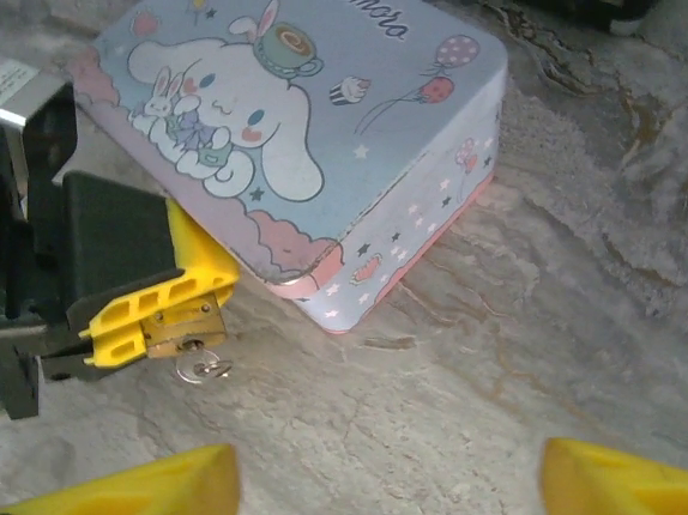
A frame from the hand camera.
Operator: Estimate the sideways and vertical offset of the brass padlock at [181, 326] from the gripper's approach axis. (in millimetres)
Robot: 81 mm to the left and 20 mm down
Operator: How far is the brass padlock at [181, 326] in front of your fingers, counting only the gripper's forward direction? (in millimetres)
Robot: Around 91 mm
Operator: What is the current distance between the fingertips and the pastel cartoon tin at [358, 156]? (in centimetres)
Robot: Around 11.5 cm
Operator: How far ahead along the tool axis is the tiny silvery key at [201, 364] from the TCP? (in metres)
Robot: Around 0.127 m
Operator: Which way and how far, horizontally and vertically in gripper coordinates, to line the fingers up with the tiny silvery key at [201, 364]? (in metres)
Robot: 0.093 m to the left and 0.063 m down
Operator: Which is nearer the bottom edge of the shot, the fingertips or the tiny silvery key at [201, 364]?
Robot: The fingertips
